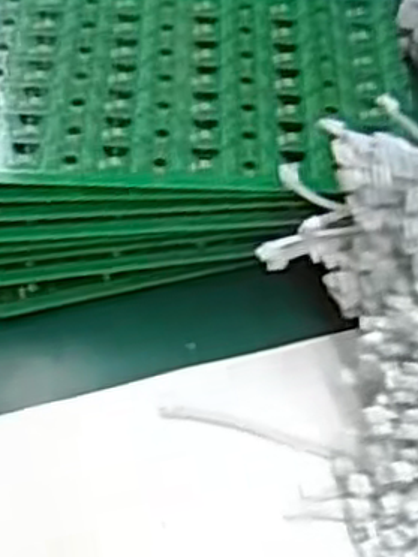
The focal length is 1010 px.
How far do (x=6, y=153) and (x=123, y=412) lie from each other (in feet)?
0.326

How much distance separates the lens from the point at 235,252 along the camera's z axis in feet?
1.189

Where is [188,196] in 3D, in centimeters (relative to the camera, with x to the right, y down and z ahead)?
(-0.7, -2.8, 34.9)

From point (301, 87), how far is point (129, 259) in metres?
0.092

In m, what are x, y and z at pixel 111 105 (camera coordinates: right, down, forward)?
(-0.035, -0.062, 0.371)

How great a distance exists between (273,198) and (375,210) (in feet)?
0.147

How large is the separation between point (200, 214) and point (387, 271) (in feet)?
0.226

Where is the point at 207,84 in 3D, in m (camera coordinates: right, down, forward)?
(0.000, -0.072, 0.381)

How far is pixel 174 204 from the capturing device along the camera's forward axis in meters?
0.350

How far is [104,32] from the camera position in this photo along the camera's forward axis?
1.315 feet

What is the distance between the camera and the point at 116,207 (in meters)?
0.350

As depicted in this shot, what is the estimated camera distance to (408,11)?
43.7 centimetres

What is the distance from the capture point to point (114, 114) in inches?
14.47

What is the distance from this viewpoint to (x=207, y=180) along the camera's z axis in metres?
0.346

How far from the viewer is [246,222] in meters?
0.355

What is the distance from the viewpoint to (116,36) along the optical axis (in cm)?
39.9

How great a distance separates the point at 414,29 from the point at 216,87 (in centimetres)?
10.9

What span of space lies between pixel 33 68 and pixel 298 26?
0.342 ft
